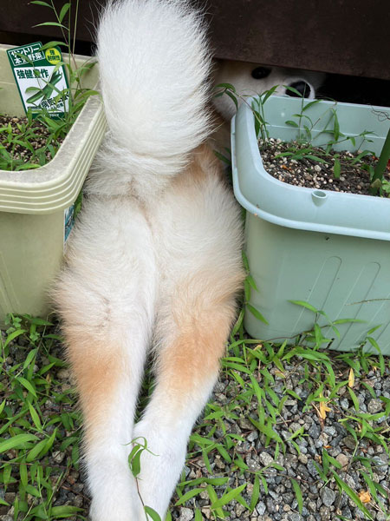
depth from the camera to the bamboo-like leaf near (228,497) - 26.7 inches
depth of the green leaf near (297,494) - 27.5 inches
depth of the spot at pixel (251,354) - 31.3 inches
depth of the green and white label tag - 31.1 inches
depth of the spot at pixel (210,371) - 29.1 inches
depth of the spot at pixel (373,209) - 25.7 inches
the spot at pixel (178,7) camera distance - 31.9 inches
